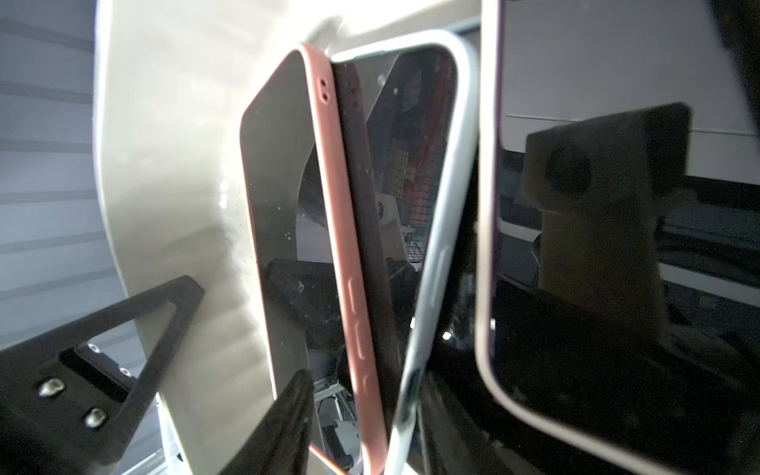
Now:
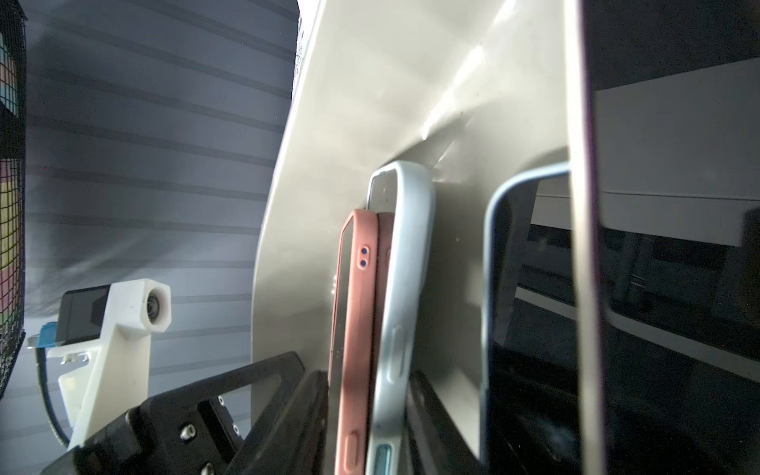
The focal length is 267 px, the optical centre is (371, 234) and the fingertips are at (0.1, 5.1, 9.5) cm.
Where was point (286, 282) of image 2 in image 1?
[154, 200]
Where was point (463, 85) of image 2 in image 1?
out of view
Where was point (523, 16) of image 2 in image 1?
out of view
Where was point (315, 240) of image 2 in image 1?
[183, 142]
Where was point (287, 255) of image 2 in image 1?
[146, 163]
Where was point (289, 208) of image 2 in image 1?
[135, 89]
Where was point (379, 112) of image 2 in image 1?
out of view
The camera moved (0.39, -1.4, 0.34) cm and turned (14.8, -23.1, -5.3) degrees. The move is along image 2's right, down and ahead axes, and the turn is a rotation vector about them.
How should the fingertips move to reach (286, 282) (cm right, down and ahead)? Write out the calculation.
Same point in image 1: (154, 200)
Lens distortion: small, but non-square pixels can throw off triangulation
Depth ≈ 18.4 cm
Right of the camera ≈ -5.9 cm
Down from the camera ≈ 3.1 cm
Offset = (right, down, depth) − fingertips = (-5.9, 3.1, 18.4) − (0.1, 5.1, 9.5) = (-6.0, -2.0, 8.9) cm
Between the fingers? no
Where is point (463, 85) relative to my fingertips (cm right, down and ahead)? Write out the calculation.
Same point in image 1: out of view, so can't triangulate
Depth ≈ 10.1 cm
Right of the camera ≈ 3.5 cm
Down from the camera ≈ -5.3 cm
Offset = (right, down, depth) − fingertips = (3.5, -5.3, 10.1) − (0.1, 5.1, 9.5) = (3.4, -10.4, 0.6) cm
Between the fingers? no
